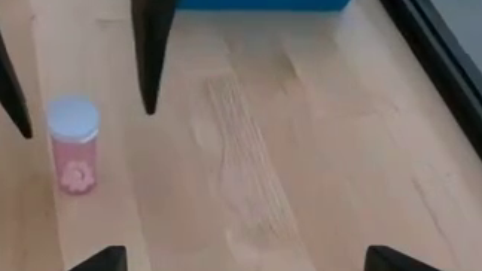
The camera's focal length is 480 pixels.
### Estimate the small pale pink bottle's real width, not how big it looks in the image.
21 millimeters

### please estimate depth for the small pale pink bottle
239 millimeters

